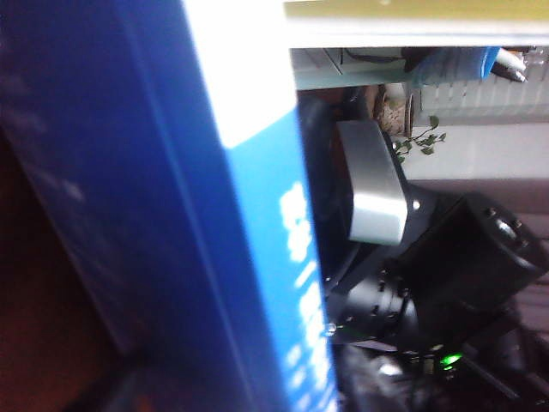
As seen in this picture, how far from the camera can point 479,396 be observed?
0.238m

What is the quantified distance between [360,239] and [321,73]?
0.237 meters

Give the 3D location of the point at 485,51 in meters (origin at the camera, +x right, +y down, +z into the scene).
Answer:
(0.126, -0.096, 0.242)

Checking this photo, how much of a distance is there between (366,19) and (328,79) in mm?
216

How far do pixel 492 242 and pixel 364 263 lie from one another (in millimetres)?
69

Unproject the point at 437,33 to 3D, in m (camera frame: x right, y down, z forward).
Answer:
(0.062, -0.069, 0.156)

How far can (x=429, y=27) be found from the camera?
15.4cm

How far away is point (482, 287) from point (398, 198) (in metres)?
0.093

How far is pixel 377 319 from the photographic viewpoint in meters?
0.232

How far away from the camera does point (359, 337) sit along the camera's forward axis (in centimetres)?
24.1

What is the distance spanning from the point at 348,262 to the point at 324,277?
0.068ft

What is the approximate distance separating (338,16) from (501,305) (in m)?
0.178

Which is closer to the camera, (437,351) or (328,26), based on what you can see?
(328,26)

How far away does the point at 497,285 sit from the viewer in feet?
0.680

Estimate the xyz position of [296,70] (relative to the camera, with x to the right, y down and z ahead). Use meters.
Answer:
(0.014, -0.129, 0.369)

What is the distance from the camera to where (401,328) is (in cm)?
23.9

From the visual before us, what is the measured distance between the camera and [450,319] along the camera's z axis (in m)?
0.233

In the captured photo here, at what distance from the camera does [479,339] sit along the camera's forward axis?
238 mm

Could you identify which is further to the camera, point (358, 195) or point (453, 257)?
point (453, 257)

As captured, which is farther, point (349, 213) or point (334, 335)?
point (334, 335)

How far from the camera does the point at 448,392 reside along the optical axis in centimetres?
24.7
